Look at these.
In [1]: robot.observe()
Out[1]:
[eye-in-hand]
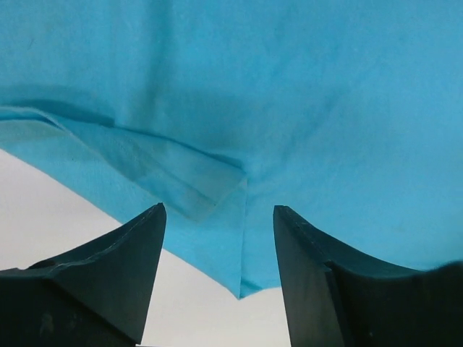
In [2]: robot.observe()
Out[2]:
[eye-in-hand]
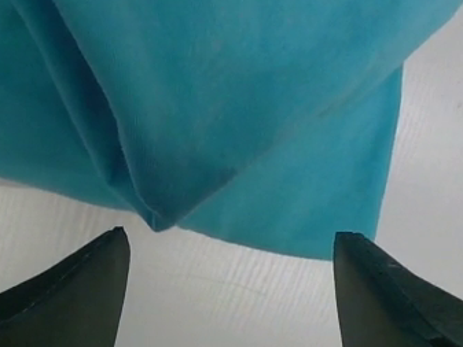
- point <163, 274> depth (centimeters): 29.8
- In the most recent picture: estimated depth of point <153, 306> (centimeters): 30.2
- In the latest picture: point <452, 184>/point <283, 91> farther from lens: point <452, 184>
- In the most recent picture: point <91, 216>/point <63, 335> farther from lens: point <91, 216>
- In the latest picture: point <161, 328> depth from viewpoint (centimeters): 30.8
